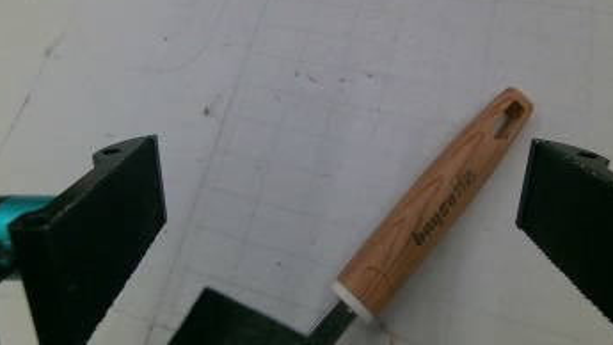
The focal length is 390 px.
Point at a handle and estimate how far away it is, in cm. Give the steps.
Position in the image: (436, 212)
Edges: (414, 183), (457, 218)
Span in the image = sqrt((457 - 414)^2 + (218 - 183)^2) = 55 px
Physical span ≈ 2.2 cm
Distance = focal length * physical span / span in the image = 390 * 2.2 / 55 = 15.6 cm
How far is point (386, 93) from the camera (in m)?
0.198
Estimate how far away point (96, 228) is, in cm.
7.2
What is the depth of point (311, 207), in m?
0.182
